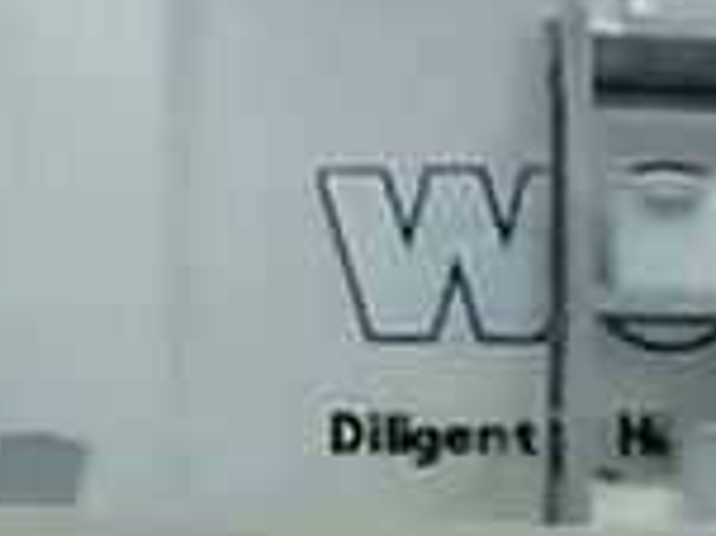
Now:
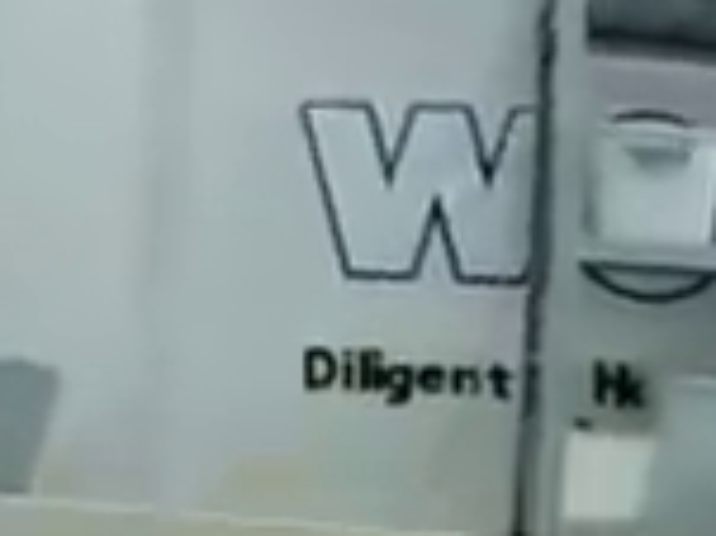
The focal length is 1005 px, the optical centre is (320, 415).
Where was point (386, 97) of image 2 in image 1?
[401, 160]
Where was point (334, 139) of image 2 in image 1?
[351, 205]
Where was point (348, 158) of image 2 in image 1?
[366, 223]
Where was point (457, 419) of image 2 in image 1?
[484, 477]
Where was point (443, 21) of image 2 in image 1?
[453, 82]
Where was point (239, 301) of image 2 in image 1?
[263, 368]
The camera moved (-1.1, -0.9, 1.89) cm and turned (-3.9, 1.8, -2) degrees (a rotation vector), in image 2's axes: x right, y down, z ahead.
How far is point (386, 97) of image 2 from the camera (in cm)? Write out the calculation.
Match in image 1: (401, 160)
Lens distortion: too large to triangulate
Depth by eye ≈ 246.8 cm
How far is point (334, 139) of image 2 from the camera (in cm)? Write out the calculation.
Match in image 1: (351, 205)
Lens distortion: small
Corrected for the turn = (351, 205) rotated by (3.9, -1.8, 2) degrees = (328, 133)
Disparity in x = 328 - 334 = -6 px, too small to triangulate
Depth by eye ≈ 249.7 cm
